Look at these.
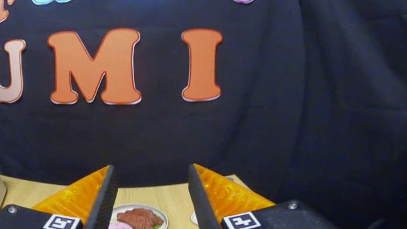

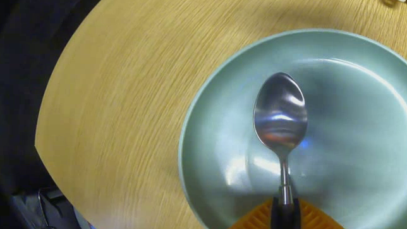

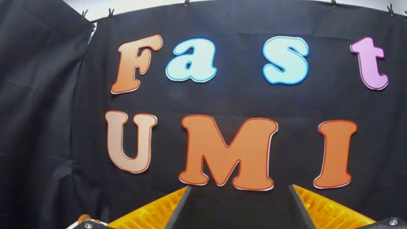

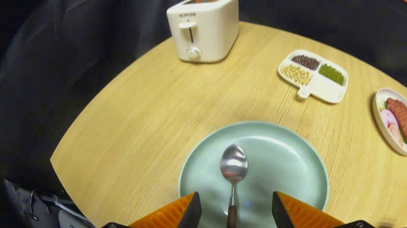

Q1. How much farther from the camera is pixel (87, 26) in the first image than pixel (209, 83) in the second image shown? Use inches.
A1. 17.6 inches.

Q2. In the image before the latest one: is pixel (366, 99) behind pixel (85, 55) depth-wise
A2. No.

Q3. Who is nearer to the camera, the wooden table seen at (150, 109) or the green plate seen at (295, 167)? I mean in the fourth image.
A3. The green plate.

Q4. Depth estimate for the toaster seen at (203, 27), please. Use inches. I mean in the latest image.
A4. 12.2 inches.

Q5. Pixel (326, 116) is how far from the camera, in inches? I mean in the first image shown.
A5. 31.8 inches.

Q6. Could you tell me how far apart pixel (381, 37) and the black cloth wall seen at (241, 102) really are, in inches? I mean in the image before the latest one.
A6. 29.3 inches.

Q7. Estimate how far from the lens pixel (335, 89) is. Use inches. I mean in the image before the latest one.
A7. 25.5 inches.

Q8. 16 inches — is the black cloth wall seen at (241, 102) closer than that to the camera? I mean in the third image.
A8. No.

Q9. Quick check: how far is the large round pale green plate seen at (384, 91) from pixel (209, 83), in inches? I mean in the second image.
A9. 5.6 inches.

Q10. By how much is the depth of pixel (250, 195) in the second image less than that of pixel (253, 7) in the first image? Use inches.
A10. 22.9 inches.

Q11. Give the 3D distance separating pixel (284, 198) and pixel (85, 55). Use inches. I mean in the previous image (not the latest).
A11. 52.8 inches.

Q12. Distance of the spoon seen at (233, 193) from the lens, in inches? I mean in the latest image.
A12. 8.1 inches.

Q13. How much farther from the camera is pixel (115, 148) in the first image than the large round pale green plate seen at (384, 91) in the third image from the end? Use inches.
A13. 25.6 inches.

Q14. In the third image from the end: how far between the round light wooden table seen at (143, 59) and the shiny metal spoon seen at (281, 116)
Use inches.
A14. 6.7 inches.

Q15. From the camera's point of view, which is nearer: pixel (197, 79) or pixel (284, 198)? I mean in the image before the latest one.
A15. Pixel (284, 198).

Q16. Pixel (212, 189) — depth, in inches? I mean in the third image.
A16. 29.3 inches.

